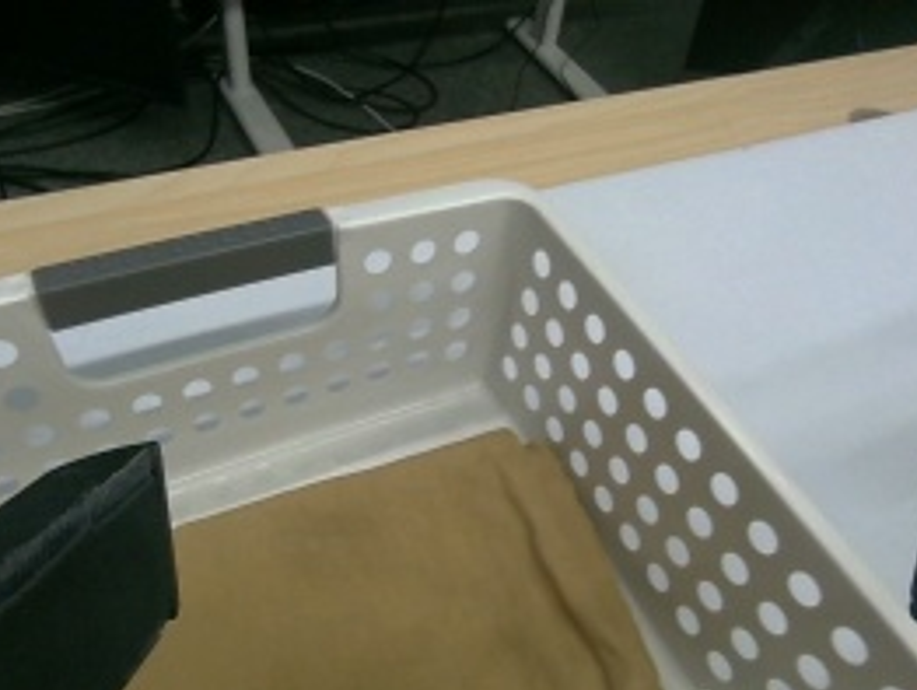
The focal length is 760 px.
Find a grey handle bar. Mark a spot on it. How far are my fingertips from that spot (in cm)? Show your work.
Where the fingertips would meet: pixel (541, 471), depth ≈ 11.4 cm
Grey handle bar: pixel (183, 267), depth ≈ 19.8 cm
Ahead = object depth − fingertip depth = 19.8 − 11.4 = 8.4 cm
Right of the fingertips ≈ -8.6 cm
Down from the fingertips ≈ -4.7 cm
Distance = √(ahead² + right² + down²) = √(8.4² + (-8.6)² + (-4.7)²) = 12.9 cm
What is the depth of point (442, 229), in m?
0.230
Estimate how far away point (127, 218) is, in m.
0.357
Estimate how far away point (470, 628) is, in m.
0.215
